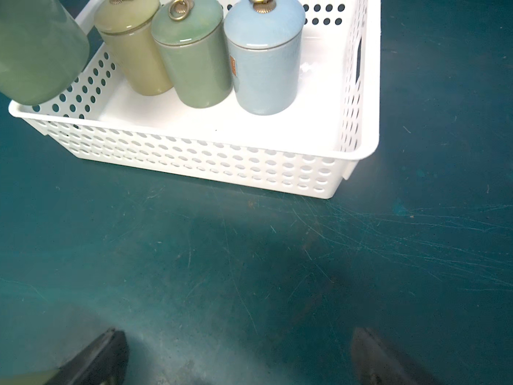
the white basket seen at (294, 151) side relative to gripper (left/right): Right.
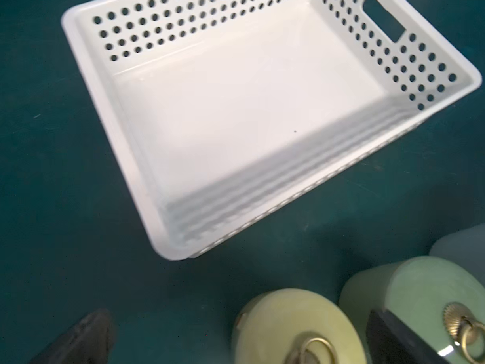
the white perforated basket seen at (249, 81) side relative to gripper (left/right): Right.
